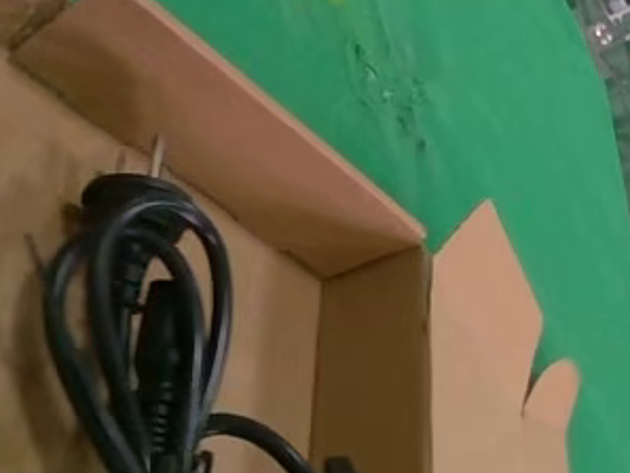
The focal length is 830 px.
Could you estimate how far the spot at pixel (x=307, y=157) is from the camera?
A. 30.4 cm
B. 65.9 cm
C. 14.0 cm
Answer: A.
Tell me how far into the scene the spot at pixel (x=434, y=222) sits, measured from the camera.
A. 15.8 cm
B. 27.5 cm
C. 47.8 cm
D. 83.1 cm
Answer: C.
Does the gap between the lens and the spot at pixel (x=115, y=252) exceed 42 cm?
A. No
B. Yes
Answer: A.
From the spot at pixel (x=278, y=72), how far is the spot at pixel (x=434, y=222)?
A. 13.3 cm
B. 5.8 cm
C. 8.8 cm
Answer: A.
